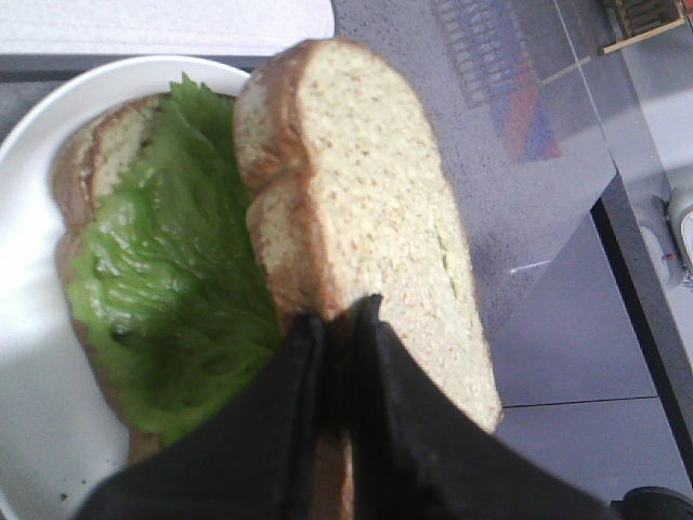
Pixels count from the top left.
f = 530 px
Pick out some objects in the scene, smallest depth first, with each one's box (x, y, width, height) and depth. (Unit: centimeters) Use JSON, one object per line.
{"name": "white plate", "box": [0, 56, 247, 464], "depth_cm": 14.1}
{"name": "green lettuce leaf", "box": [67, 77, 213, 366], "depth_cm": 15.2}
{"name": "white cutting board", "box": [0, 0, 335, 55], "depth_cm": 21.5}

